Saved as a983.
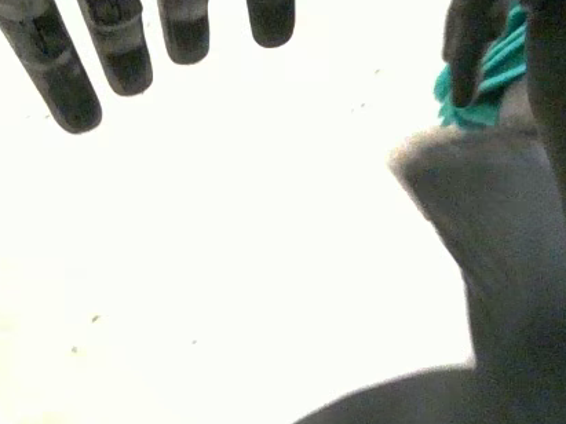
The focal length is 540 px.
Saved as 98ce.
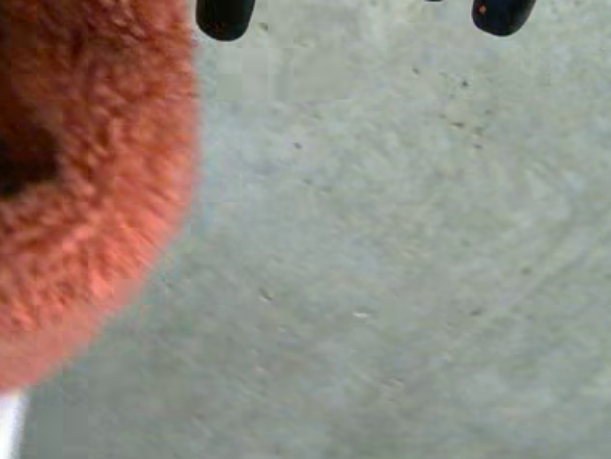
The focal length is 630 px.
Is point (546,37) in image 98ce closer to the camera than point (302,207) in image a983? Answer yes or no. Yes
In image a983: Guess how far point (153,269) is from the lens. 64.0 cm
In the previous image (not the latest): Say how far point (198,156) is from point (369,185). 27.1 cm
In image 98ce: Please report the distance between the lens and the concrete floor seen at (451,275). 69.8 cm
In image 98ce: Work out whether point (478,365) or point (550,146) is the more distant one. Point (478,365)
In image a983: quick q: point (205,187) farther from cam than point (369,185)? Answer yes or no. No
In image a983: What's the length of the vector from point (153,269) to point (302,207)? 22.8 cm
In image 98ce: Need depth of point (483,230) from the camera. 67.3 cm
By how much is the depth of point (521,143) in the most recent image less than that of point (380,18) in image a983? 29.3 cm
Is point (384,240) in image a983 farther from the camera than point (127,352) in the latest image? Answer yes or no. Yes
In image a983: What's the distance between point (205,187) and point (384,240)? 28.7 cm
